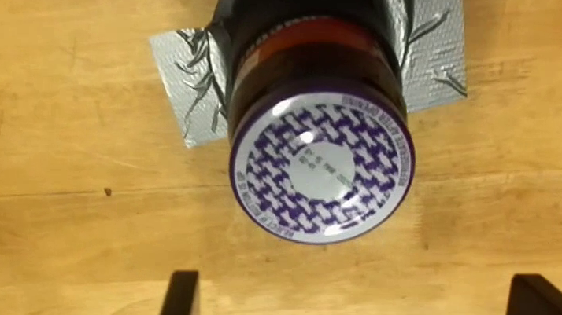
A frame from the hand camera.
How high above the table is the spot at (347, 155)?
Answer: ~13.6 centimeters
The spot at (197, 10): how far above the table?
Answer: ~0.0 centimeters
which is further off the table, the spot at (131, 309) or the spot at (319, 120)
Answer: the spot at (319, 120)
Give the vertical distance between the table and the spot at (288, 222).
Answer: ~13.6 centimeters
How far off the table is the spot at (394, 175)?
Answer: ~13.7 centimeters
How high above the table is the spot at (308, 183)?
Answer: ~13.6 centimeters
